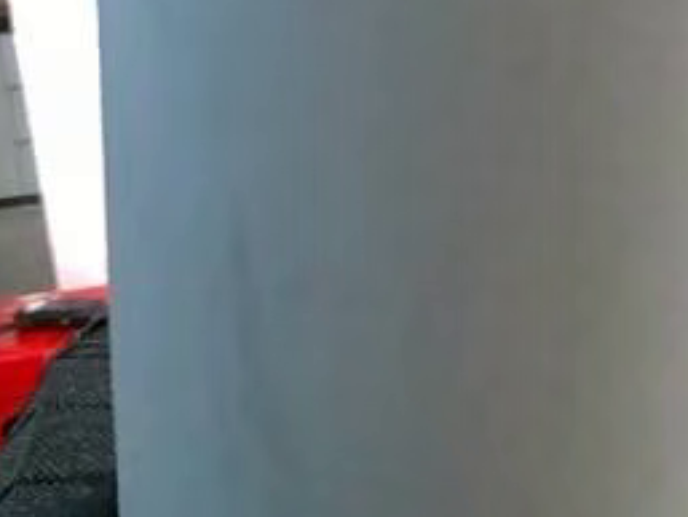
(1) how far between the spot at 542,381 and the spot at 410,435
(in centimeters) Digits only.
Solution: 0.7
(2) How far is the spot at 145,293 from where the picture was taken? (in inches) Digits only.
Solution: 2.2
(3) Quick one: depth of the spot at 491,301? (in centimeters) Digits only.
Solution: 5.3
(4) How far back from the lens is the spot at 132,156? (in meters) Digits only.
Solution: 0.056
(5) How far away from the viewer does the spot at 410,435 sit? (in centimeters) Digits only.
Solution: 5.3
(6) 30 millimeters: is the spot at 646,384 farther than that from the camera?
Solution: Yes.
